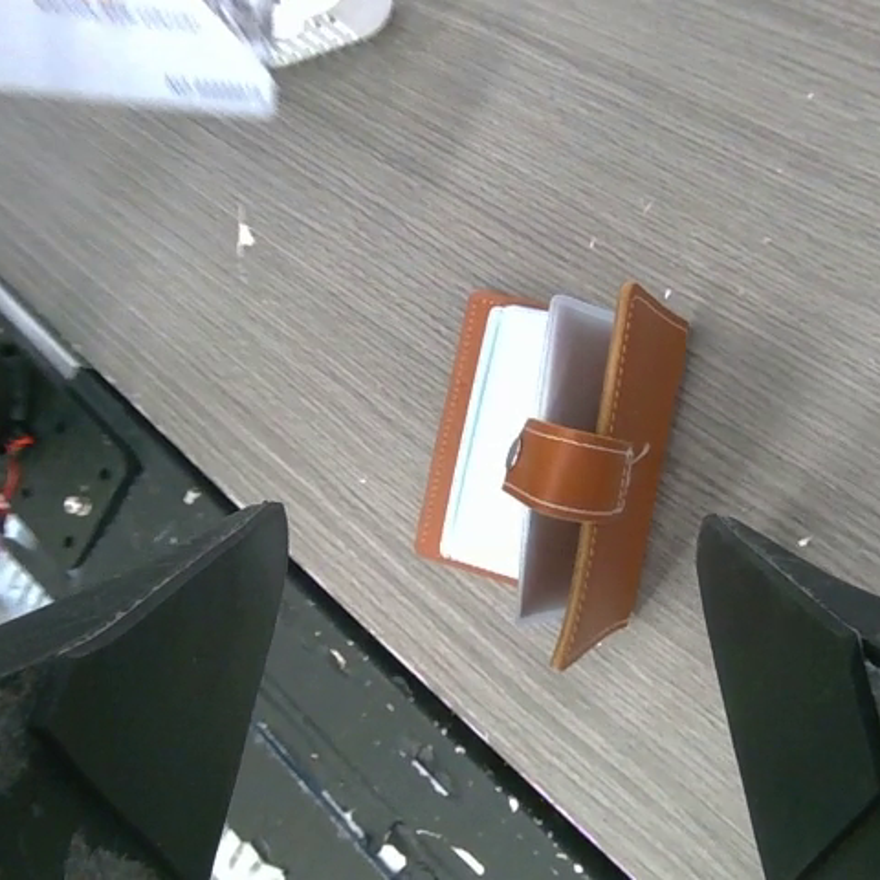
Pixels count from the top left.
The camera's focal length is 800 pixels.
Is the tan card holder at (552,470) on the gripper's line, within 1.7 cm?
no
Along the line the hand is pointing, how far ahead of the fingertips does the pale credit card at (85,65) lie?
Estimated 13.4 cm.
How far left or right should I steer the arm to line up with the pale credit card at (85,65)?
My estimate is 11.1 cm left.
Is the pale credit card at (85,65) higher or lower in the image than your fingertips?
In the image, the pale credit card at (85,65) appears higher than the fingertips.
